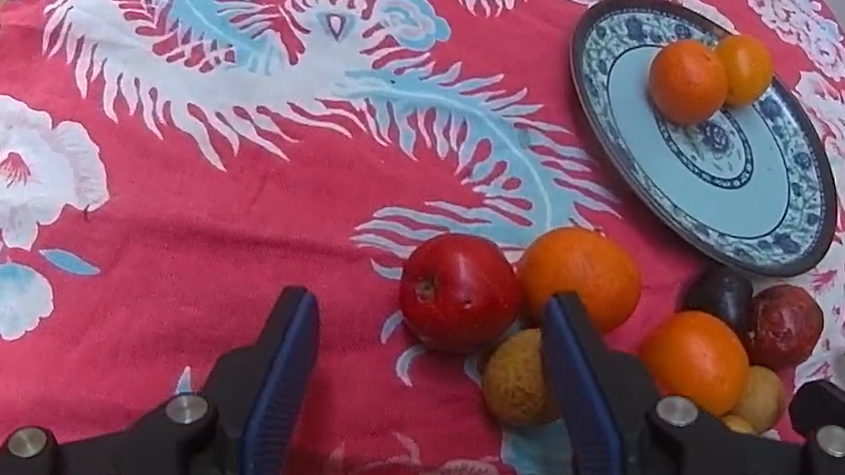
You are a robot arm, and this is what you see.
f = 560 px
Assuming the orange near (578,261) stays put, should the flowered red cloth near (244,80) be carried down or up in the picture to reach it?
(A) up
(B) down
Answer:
(B)
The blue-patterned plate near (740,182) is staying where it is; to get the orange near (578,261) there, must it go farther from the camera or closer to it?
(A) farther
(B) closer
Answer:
(A)
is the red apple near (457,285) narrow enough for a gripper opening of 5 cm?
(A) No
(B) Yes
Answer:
(B)
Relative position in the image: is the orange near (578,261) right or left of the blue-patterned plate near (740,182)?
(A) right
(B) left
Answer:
(B)
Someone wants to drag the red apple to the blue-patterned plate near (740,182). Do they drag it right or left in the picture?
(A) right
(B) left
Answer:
(A)
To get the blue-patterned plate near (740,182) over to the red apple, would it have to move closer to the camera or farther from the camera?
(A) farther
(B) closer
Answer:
(B)
